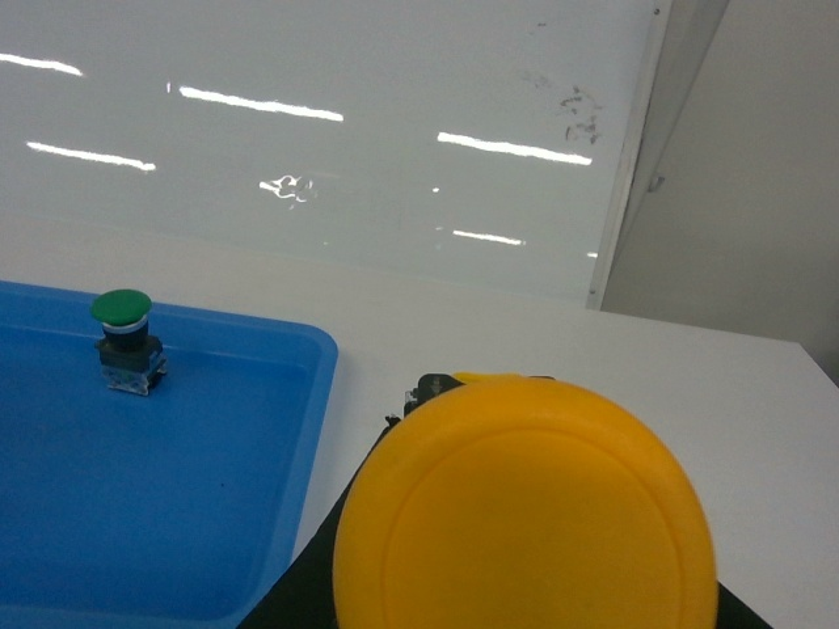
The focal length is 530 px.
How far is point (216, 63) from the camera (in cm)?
55.5
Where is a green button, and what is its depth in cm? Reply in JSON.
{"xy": [129, 343], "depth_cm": 37.3}
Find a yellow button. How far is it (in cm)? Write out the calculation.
Location: (525, 505)
Endpoints: (346, 501), (699, 501)
Apparent size = 699 - 346 = 353 px
Actual size: about 4.2 cm
Depth = focal length * actual size / apparent size = 530 * 4.2 / 353 = 6.3 cm
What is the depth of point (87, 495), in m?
0.33
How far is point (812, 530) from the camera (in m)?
0.42
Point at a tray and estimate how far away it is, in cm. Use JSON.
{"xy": [131, 484], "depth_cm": 34.4}
